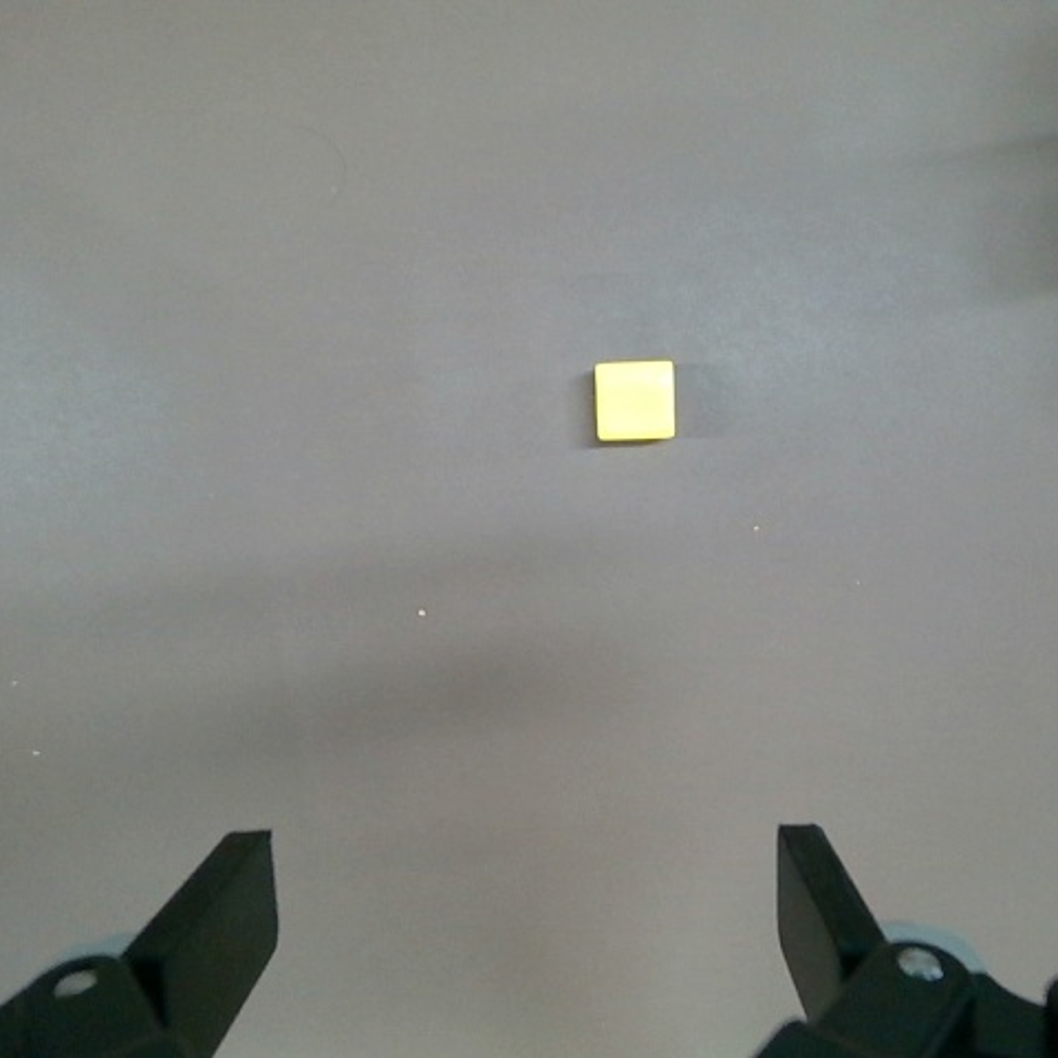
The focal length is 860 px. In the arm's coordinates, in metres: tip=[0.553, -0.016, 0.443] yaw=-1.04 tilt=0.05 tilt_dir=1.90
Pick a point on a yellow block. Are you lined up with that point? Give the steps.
Yellow block: at (638, 386)
Spot straight below the gripper: (593, 550)
Error right in the picture ≈ 0.031 m
Error up in the picture ≈ 0.112 m
Picture right, in the arm's axes = (cos(yaw), sin(yaw)) = (cos(-1.04), sin(-1.04)) = (0.506, -0.862)
Picture up, in the arm's axes = (-sin(yaw), cos(yaw)) = (0.862, 0.506)
Move = error right × picture right + error up × picture up = 0.031 × (0.506, -0.862) + 0.112 × (0.862, 0.506) = (0.112, 0.030) m
Goal = tip + move = (0.553, -0.016) + (0.112, 0.030) = (0.665, 0.014) m
Length of the move = √(0.112² + 0.030²) = 0.116 m
Lined up (within 0.02 m)? 0.116 ≥ 0.02, so no
